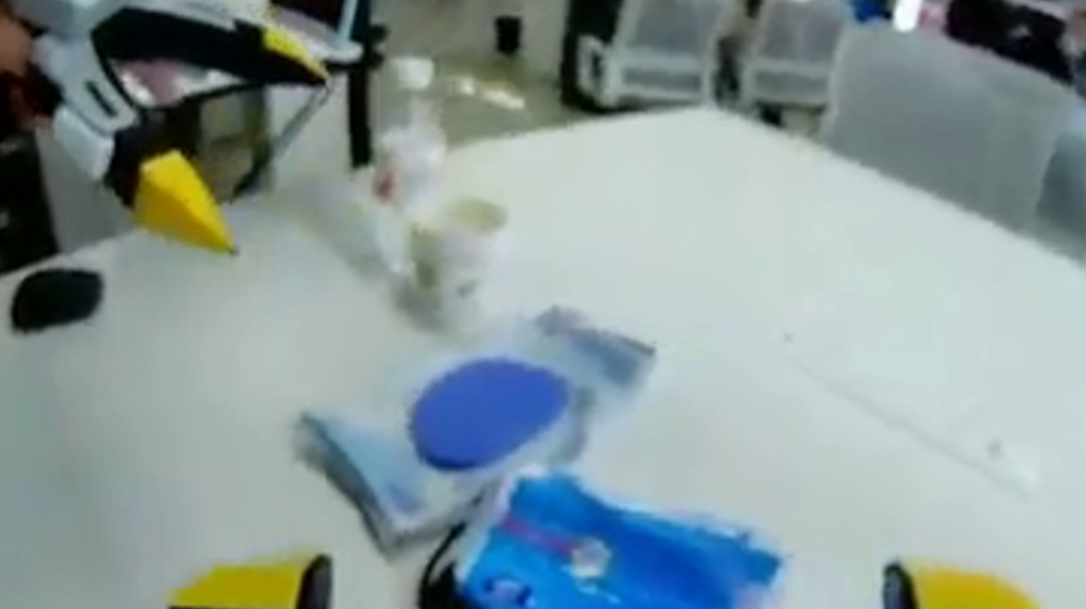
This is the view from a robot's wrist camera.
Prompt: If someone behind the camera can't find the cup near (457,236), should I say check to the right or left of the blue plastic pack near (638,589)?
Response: Left

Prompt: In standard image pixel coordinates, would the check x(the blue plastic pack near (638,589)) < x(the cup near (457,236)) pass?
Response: No

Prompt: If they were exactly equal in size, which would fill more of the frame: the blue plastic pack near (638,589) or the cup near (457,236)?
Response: The blue plastic pack

